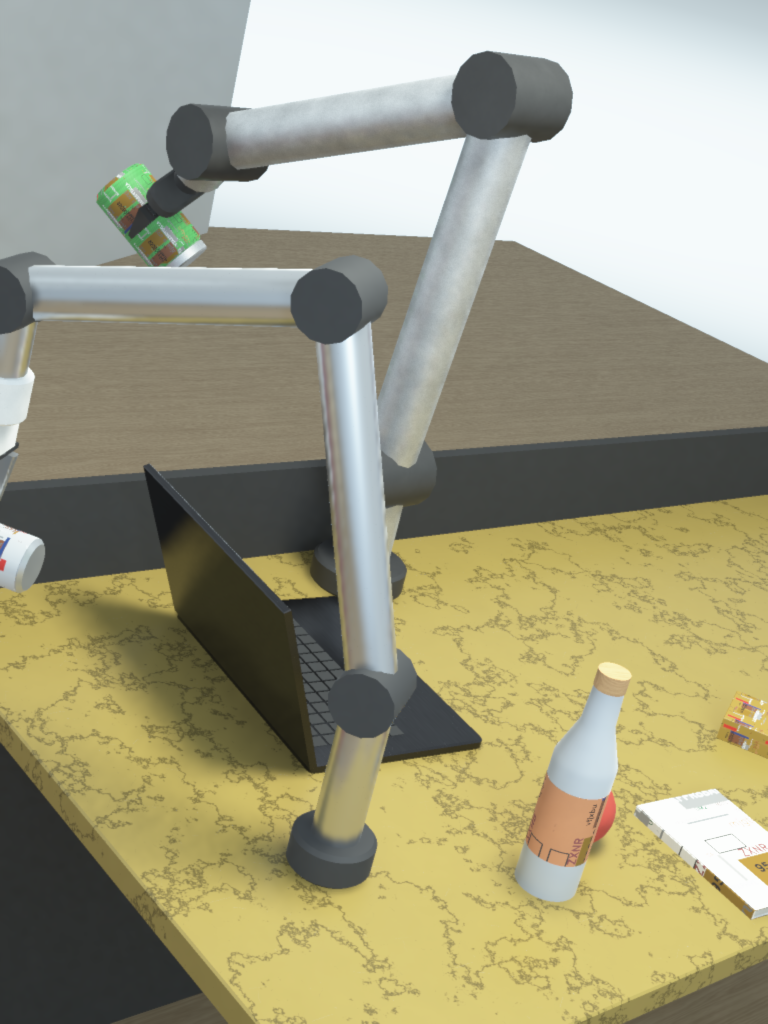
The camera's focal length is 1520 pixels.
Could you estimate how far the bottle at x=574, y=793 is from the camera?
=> About 1.36 m.
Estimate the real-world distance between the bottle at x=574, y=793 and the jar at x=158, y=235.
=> About 1.07 m.
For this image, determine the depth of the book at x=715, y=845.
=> About 1.54 m.
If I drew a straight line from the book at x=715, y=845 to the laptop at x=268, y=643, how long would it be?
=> About 0.50 m.
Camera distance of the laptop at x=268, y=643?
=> About 1.47 m.
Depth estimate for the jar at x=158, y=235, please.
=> About 2.08 m.
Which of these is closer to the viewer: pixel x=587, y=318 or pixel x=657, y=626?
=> Pixel x=657, y=626.
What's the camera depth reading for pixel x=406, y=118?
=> About 1.70 m.
